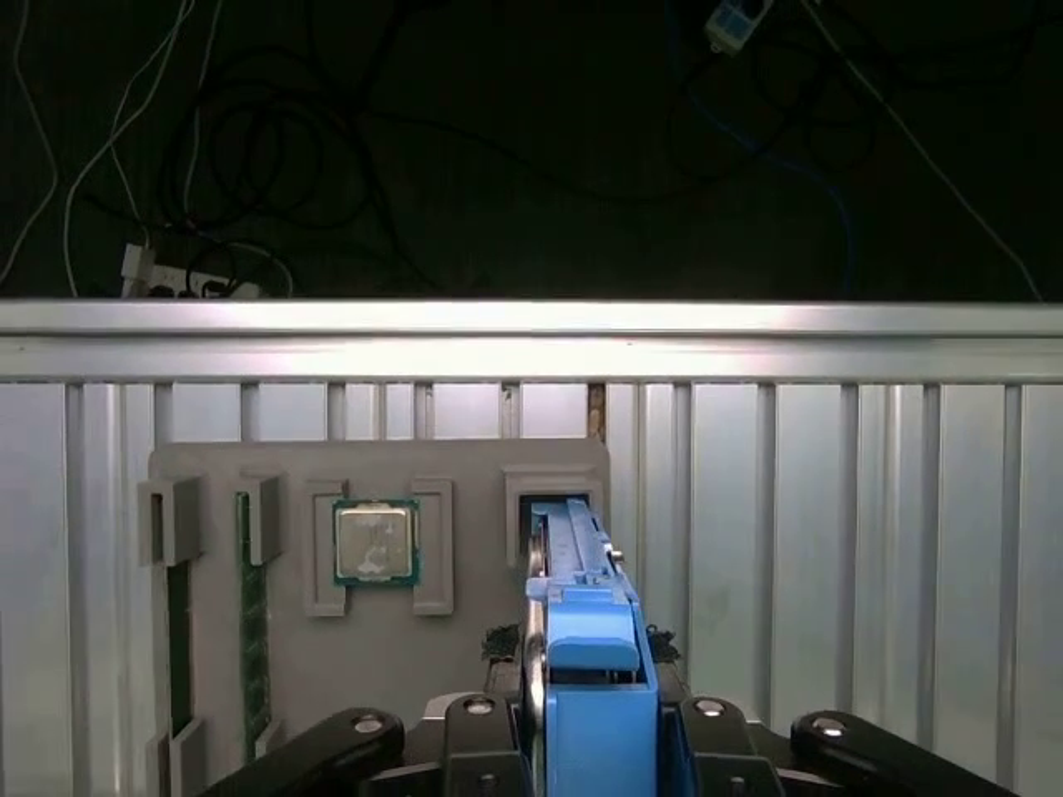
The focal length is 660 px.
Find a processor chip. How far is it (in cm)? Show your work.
Location: (372, 543)
Opposite edges: (333, 542), (416, 542)
Apparent span = 416 - 333 = 83 px
Real span: about 3.6 cm
Depth = focal length * real span / apparent span = 660 * 3.6 / 83 = 28.6 cm
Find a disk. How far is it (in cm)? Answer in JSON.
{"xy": [593, 683], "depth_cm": 12.4}
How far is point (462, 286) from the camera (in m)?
1.112
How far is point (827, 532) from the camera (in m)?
0.308
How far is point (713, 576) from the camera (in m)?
0.307
